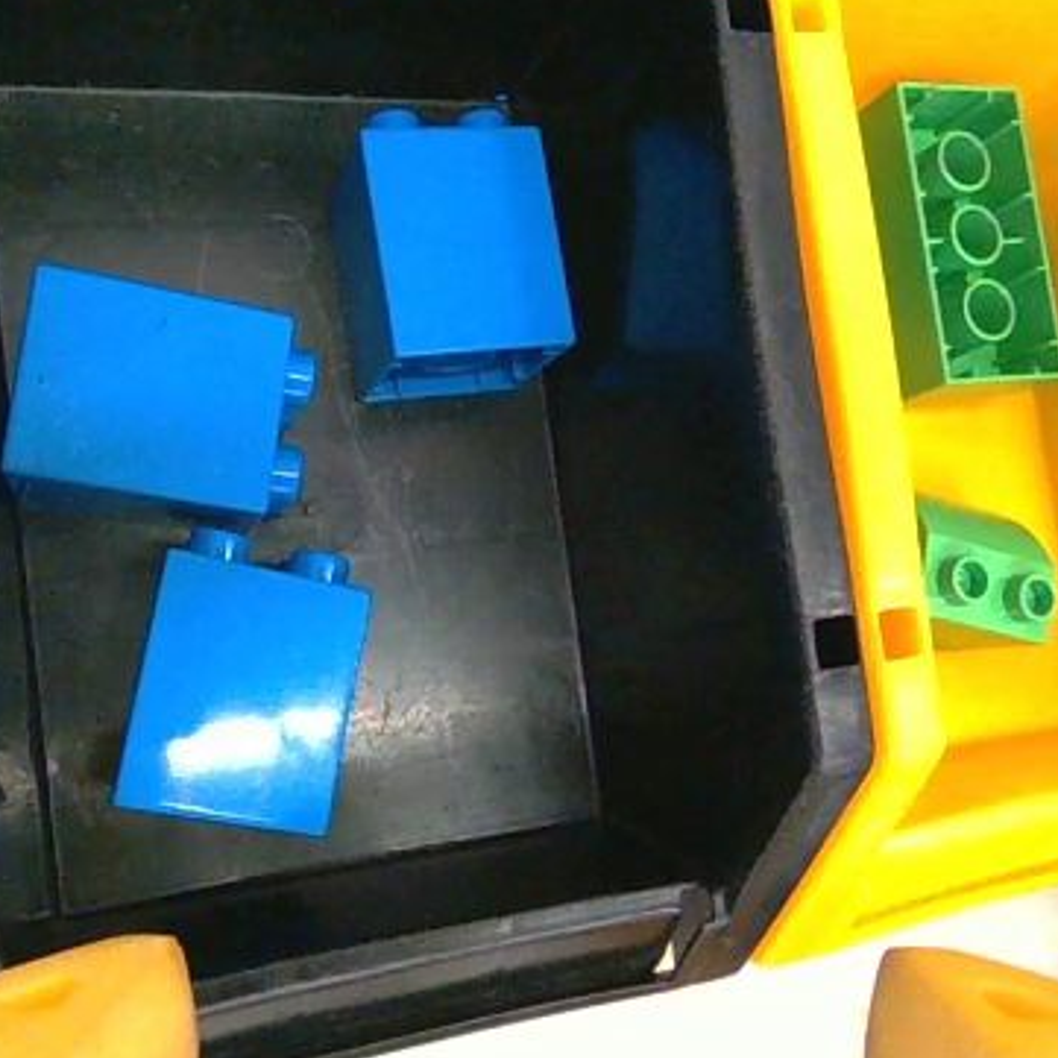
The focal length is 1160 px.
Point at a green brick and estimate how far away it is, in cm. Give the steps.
Position in the image: (948, 153)
Opposite edges: (938, 86), (985, 382)
Apparent size = sqrt((985 - 938)**2 + (382 - 86)**2) = 300 px
Real size ~ 6.2 cm
Depth = focal length * real size / apparent size = 1160 * 6.2 / 300 = 24.0 cm
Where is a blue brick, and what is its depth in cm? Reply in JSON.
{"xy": [446, 247], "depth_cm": 18.9}
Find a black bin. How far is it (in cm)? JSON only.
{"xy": [115, 71], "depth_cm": 20.0}
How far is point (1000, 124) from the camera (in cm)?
24.6
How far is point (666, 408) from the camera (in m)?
0.182
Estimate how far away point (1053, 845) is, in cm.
21.4
